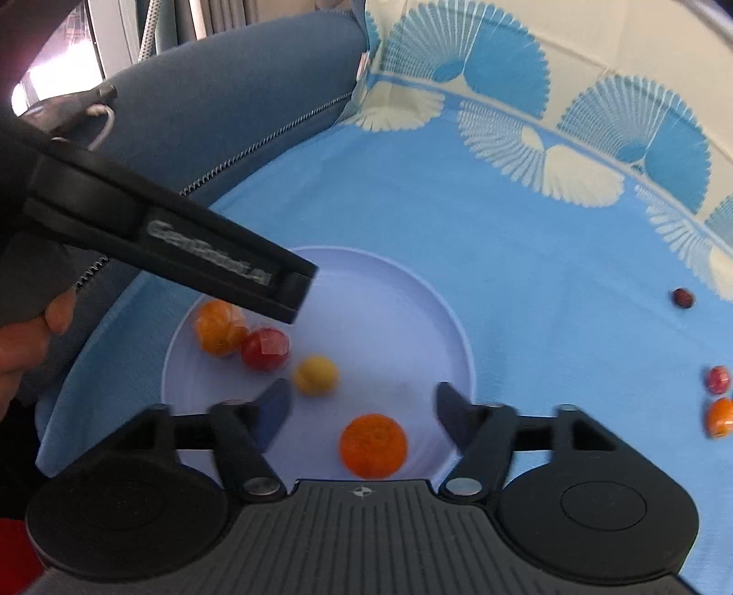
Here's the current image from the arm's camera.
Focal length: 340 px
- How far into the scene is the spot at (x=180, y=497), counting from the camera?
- Maybe 49 mm.
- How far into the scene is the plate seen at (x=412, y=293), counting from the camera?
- Maybe 245 mm.
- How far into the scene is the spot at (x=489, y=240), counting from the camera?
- Maybe 308 mm.
